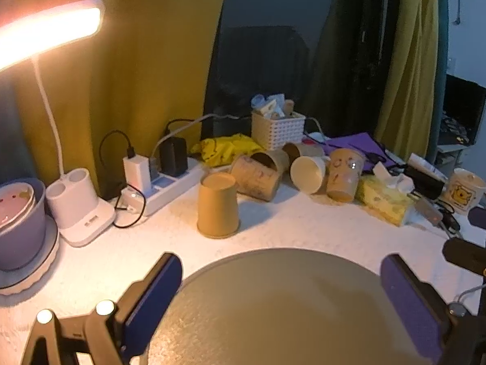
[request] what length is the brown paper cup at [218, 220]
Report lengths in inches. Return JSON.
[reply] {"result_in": 4}
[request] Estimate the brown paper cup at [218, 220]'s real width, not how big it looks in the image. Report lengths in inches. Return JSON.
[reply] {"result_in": 2}
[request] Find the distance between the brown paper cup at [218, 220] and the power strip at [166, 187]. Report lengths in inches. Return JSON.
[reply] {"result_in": 5}
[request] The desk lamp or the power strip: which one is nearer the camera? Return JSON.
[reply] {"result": "desk lamp"}
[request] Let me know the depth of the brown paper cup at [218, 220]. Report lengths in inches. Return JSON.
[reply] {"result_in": 14}
